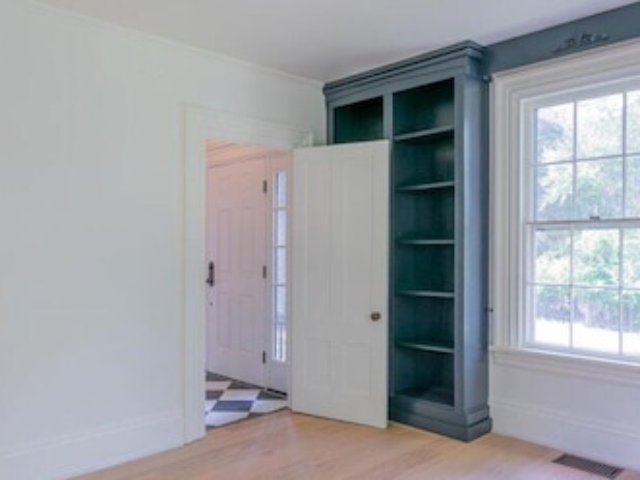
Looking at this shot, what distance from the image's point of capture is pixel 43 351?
10.1ft

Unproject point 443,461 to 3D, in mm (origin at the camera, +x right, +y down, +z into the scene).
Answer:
(727, 1305, 3266)

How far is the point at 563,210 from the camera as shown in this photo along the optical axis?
11.5 feet

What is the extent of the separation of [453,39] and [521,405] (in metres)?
2.39

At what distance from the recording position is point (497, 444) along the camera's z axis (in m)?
3.55

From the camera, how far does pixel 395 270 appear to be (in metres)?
4.09

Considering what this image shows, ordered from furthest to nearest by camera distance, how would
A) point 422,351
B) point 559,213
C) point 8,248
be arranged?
point 422,351 > point 559,213 > point 8,248

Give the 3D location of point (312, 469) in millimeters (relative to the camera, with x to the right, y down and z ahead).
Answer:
(-43, 1311, 3172)

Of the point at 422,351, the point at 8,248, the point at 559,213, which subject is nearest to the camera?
the point at 8,248

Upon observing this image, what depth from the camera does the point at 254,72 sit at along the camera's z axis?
4114 mm

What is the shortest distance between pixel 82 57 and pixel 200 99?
0.77m

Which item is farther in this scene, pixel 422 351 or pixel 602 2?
pixel 422 351

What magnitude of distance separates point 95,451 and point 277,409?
1.53 metres

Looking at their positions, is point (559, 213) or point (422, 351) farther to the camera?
point (422, 351)

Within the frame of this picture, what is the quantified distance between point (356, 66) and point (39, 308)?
266cm

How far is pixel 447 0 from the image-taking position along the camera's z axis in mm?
3117

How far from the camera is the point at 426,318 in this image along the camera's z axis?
4.25 m

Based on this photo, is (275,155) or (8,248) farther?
(275,155)

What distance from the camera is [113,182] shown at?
337cm

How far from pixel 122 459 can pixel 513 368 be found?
99.0 inches

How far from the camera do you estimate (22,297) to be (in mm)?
3011

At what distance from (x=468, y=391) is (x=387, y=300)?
2.65 feet

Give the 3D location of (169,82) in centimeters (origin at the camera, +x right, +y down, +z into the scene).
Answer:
(-94, -98, 364)
